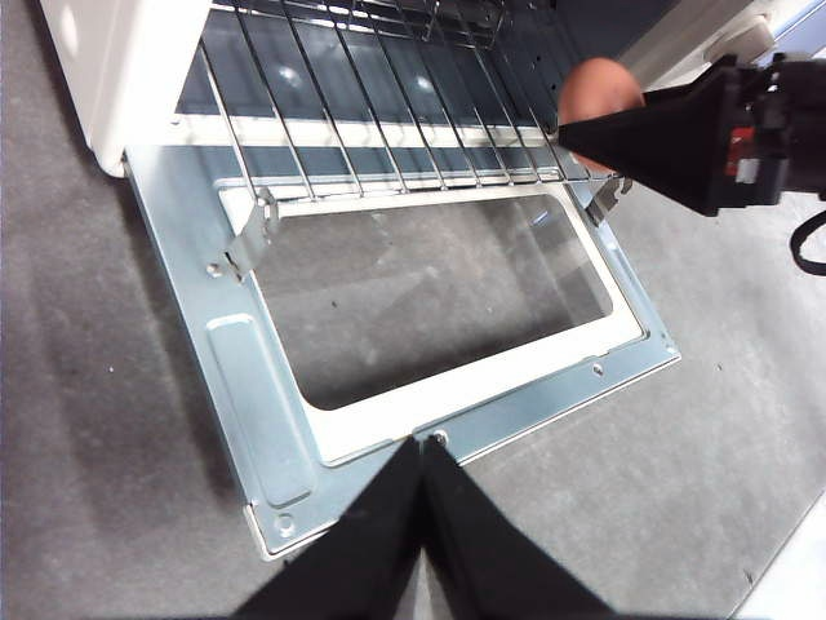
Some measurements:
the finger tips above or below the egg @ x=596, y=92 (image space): Below.
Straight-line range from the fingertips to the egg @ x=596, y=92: 26 centimetres.
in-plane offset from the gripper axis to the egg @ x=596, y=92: Right: 9 centimetres, then up: 7 centimetres.
